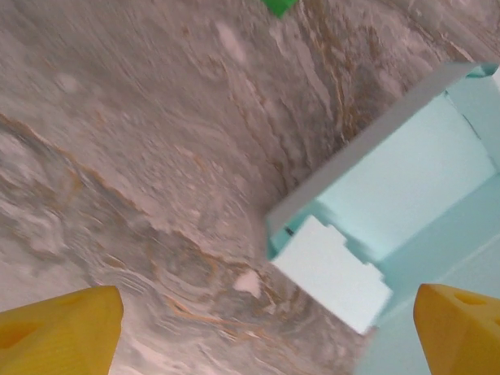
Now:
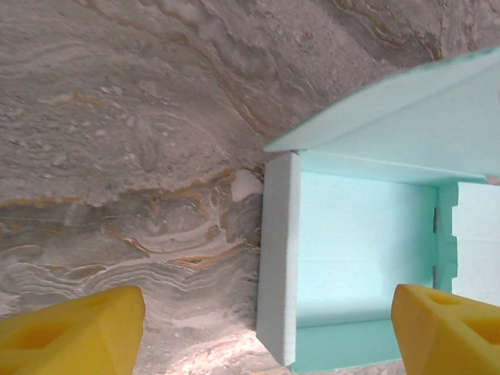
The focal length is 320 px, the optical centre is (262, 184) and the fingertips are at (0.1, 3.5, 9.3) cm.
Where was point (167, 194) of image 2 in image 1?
[197, 251]
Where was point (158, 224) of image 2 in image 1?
[177, 266]
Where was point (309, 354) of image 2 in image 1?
out of view
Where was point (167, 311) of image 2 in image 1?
[136, 328]
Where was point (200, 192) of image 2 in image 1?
[218, 265]
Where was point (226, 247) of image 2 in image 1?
[204, 315]
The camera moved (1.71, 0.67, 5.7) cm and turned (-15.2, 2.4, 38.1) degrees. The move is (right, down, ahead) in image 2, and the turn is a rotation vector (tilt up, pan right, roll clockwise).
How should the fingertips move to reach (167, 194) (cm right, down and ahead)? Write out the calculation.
In image 1: (197, 251)
Lens distortion: small
Corrected for the turn = (197, 251) rotated by (15.2, -2.4, -38.1) degrees = (213, 201)
Shift in x = 213 - 167 = 46 px
Pixels from centre = 213 - 262 = -49 px
Depth = (focal length * move right - pixels from centre * move ahead) / shift = (320 * 1.71 - (-49) * 5.7) / 46 = (547.2 - (-279.3)) / 46 = 826.5 / 46 = 18.0 cm
Right of the camera = (x - centre x) * depth / focal length = (167 - 262) * 18.0 / 320 = -5.3 cm
Down from the camera = (y - centre y) * depth / focal length = (194 - 184) * 18.0 / 320 = 0.6 cm
From the fingertips = (right, down, depth) - fingertips = (-5.3, 0.6, 18.0) - (0.1, 3.5, 9.3) = (-5.4, -2.9, 8.7) cm
Would the fingertips close on that exact spot? no
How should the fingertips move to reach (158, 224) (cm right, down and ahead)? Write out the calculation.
In image 1: (177, 266)
Lens distortion: small
Corrected for the turn = (177, 266) rotated by (15.2, -2.4, -38.1) degrees = (208, 223)
Shift in x = 208 - 158 = 50 px
Pixels from centre = 208 - 262 = -54 px
Depth = (focal length * move right - pixels from centre * move ahead) / shift = (320 * 1.71 - (-54) * 5.7) / 50 = (547.2 - (-307.8)) / 50 = 855 / 50 = 17.1 cm
Right of the camera = (x - centre x) * depth / focal length = (158 - 262) * 17.1 / 320 = -5.6 cm
Down from the camera = (y - centre y) * depth / focal length = (224 - 184) * 17.1 / 320 = 2.1 cm
From the fingertips = (right, down, depth) - fingertips = (-5.6, 2.1, 17.1) - (0.1, 3.5, 9.3) = (-5.7, -1.4, 7.8) cm
Would the fingertips close on that exact spot? no
